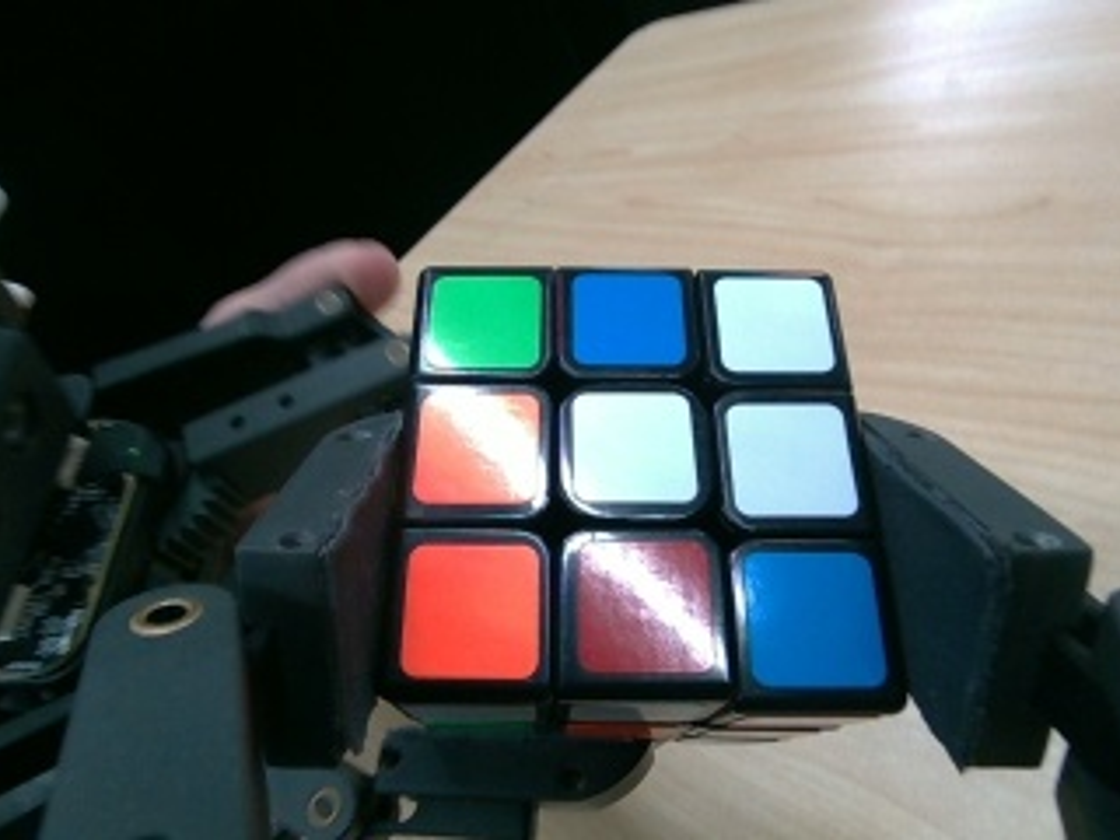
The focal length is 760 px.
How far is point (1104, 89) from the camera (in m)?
0.322
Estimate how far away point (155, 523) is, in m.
0.138
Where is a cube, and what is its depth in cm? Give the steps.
Pixel: (635, 474)
Endpoints: (404, 502), (873, 502)
Span in the image = 873 - 404 = 469 px
Real span ~ 5.5 cm
Depth = focal length * real span / span in the image = 760 * 5.5 / 469 = 8.9 cm
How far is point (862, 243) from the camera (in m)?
0.324
